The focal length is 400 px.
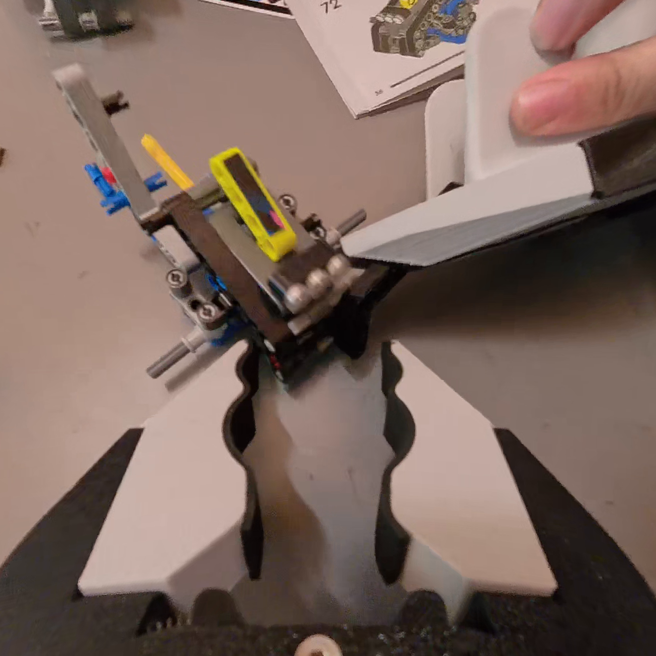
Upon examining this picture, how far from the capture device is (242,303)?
0.408 ft

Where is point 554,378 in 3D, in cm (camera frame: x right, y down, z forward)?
(9.1, 2.2, 16.3)

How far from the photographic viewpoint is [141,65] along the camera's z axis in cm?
20.5

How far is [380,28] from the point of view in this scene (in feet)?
0.726

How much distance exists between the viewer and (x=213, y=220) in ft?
0.428

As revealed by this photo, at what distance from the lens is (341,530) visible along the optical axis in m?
0.131

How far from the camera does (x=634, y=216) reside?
0.200 m

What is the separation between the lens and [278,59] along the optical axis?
216mm

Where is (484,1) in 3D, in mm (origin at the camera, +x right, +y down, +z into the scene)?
(75, -154, 223)

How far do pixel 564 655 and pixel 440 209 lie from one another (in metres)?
0.102

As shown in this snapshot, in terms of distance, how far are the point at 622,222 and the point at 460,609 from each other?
203 mm

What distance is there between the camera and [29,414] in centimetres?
13.6

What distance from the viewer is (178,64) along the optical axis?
207 millimetres

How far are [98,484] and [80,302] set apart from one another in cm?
10.3

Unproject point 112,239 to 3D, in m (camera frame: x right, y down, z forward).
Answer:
(-0.087, -0.034, 0.167)

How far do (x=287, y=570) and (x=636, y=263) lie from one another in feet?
0.652

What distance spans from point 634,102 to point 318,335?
0.104 meters
